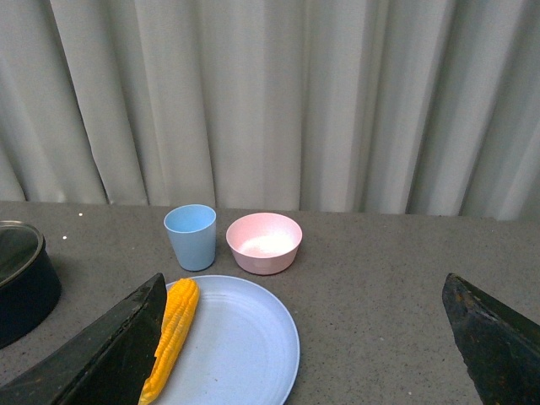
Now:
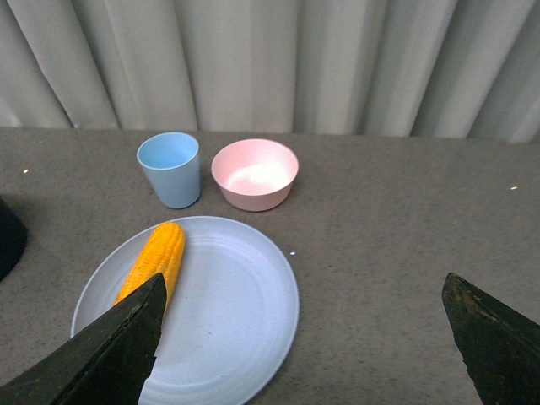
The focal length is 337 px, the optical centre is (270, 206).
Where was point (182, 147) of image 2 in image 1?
[202, 216]
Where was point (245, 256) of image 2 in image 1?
[253, 312]
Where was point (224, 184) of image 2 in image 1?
[237, 249]
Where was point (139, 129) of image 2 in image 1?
[165, 205]
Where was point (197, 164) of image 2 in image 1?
[214, 232]
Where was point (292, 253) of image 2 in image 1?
[296, 312]
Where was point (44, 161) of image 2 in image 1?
[81, 230]
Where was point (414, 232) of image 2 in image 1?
[410, 295]
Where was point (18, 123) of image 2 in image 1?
[63, 199]
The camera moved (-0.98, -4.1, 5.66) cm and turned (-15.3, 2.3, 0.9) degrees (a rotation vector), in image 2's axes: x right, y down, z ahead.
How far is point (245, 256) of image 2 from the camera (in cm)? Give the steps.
Match in image 1: (253, 312)
Lens distortion: small
With the camera's turn undone = (253, 312) rotated by (15.3, -2.3, -0.9) degrees = (241, 219)
Shift in y = 219 - 256 = -37 px
Pixels from centre = 219 - 206 = 13 px
Depth = (focal length · move down - pixels from centre · move ahead) / shift = (337 · (-4.1) - 13 · 5.66) / (-37) = (-1381.7 - 73.58) / (-37) = -1455.28 / (-37) = 39.3 cm
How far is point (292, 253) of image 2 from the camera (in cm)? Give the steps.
Match in image 1: (296, 312)
Lens distortion: small
With the camera's turn undone = (296, 312) rotated by (15.3, -2.3, -0.9) degrees = (282, 218)
Shift in y = 218 - 253 = -35 px
Pixels from centre = 218 - 206 = 12 px
Depth = (focal length · move down - pixels from centre · move ahead) / shift = (337 · (-4.1) - 12 · 5.66) / (-35) = (-1381.7 - 67.92) / (-35) = -1449.62 / (-35) = 41.4 cm
